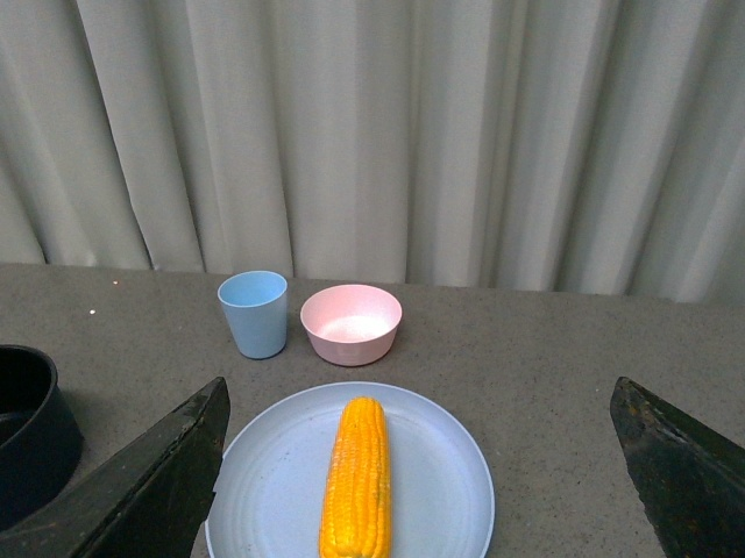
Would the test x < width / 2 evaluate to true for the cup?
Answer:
yes
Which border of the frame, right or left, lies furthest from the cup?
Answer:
right
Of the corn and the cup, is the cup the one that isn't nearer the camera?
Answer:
yes
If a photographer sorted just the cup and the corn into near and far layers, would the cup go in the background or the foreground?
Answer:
the background
